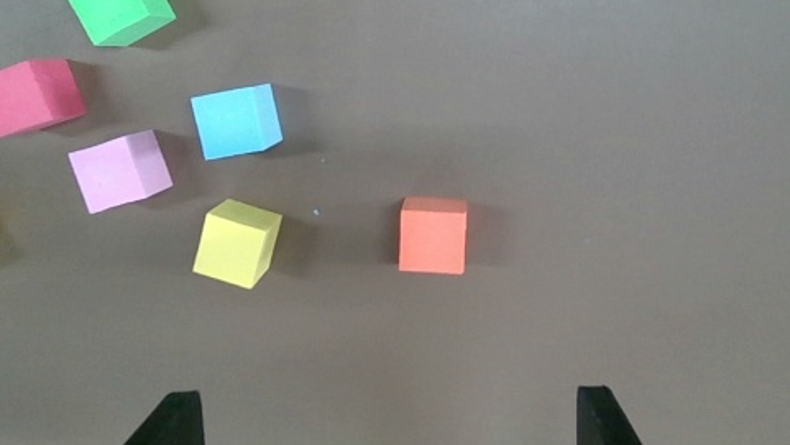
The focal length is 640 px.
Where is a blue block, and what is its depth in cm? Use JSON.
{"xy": [237, 120], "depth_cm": 58.7}
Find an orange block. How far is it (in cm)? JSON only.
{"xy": [431, 222], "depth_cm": 59.8}
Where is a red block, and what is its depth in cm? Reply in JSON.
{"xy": [28, 96], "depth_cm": 58.8}
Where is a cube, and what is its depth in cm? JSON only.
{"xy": [120, 2], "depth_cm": 57.3}
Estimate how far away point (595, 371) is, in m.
0.680
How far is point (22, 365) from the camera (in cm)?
71.0
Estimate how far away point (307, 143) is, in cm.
65.0
